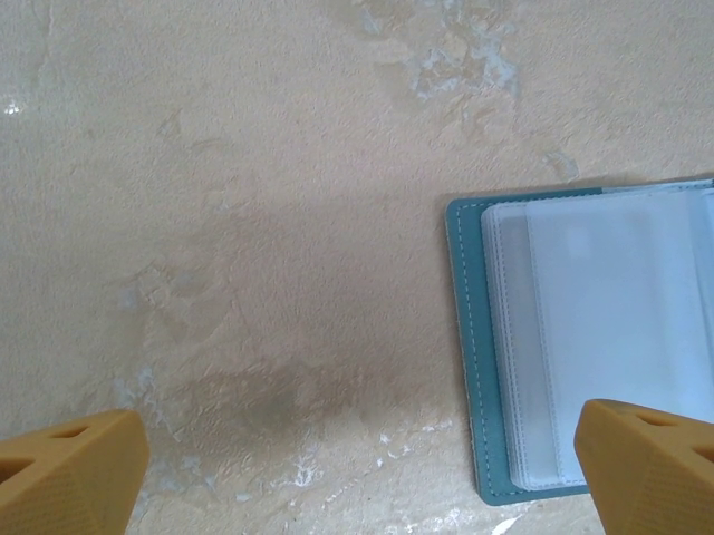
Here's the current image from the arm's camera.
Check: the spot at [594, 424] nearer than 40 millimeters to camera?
No.

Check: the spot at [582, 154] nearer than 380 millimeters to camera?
Yes.

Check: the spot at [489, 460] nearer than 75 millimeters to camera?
No.

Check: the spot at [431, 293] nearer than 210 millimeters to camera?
Yes.

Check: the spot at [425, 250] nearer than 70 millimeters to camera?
No.

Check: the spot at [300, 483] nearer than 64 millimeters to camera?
No.

